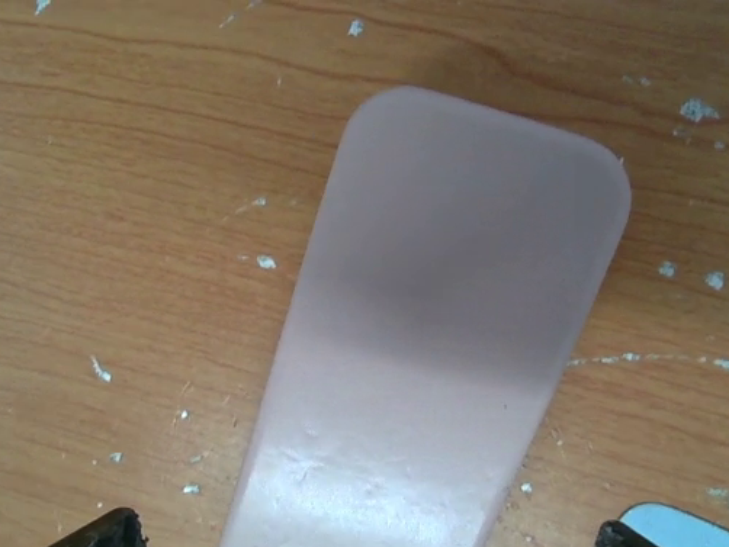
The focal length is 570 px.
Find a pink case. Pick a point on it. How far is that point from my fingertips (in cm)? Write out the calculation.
Where the fingertips would meet: pixel (369, 538), depth: about 9.6 cm
Pink case: pixel (469, 225), depth: about 13.1 cm
Ahead = object depth - fingertip depth = 13.1 - 9.6 = 3.5 cm
Right of the fingertips: about 2.3 cm
Down from the fingertips: about -6.0 cm
Straight-line distance = sqrt(ahead^2 + right^2 + down^2) = sqrt(3.5^2 + 2.3^2 + (-6.0)^2) = 7.3 cm
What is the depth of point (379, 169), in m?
0.133
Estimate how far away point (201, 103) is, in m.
0.171
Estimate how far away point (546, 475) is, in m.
0.169
